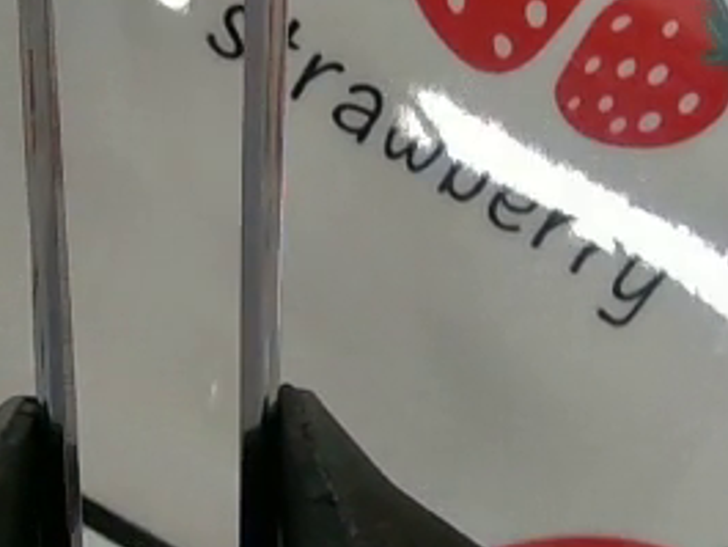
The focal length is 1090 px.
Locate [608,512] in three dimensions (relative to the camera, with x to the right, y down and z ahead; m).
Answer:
(0.053, 0.052, 0.248)

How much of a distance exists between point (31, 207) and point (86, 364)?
0.036 m

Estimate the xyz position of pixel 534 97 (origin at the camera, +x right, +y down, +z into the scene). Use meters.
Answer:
(0.033, -0.035, 0.226)

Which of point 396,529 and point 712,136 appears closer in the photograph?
point 396,529

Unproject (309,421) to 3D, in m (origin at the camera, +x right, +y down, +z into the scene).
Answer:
(-0.007, 0.017, 0.128)

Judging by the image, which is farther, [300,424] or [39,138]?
[39,138]

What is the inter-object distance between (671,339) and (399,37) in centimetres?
8.6

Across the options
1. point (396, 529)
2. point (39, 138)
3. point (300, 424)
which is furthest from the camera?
point (39, 138)

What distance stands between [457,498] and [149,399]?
0.233 feet

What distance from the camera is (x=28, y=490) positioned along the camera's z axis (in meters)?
0.122

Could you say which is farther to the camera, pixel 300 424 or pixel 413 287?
pixel 413 287

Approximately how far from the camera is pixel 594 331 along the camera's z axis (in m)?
0.239

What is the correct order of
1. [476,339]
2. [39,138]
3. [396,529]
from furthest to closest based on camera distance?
[476,339]
[39,138]
[396,529]

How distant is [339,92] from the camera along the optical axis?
0.728ft

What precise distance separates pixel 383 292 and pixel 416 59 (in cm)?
4.9

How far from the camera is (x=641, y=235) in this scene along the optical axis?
0.235 metres

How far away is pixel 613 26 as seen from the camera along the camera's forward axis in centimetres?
22.4

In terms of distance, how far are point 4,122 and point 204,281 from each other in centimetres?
5.3

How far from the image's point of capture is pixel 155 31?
0.215m

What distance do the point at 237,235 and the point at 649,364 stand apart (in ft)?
0.301

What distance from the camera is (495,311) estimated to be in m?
0.236

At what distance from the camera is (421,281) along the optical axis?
233mm

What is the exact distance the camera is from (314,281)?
230 mm
